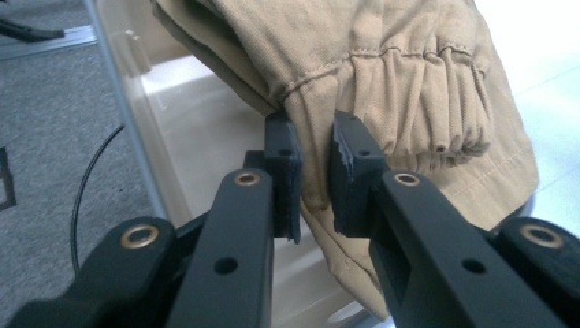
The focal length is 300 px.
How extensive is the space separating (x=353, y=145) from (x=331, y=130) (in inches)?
0.79

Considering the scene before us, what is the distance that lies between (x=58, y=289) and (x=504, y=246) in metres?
1.048

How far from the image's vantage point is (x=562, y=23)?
39.2 centimetres

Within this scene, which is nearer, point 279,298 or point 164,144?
point 279,298

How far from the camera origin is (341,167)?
9.3cm

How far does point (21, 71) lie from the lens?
1070mm

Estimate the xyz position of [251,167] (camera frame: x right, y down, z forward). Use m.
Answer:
(-0.012, 0.001, 0.094)

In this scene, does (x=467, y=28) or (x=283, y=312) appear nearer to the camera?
(x=467, y=28)

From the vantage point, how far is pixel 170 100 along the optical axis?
254 millimetres

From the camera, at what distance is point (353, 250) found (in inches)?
4.54

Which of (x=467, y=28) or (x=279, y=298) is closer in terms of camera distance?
(x=467, y=28)

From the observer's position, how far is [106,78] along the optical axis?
1.113 meters

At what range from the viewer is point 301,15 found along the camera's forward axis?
4.26 inches

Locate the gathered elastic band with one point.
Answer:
(411,75)

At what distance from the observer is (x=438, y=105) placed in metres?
0.127

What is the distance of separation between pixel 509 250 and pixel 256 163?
68mm

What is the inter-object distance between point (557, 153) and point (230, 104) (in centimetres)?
32.3

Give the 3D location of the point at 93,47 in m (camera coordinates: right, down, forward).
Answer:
(-0.778, -0.465, 1.166)
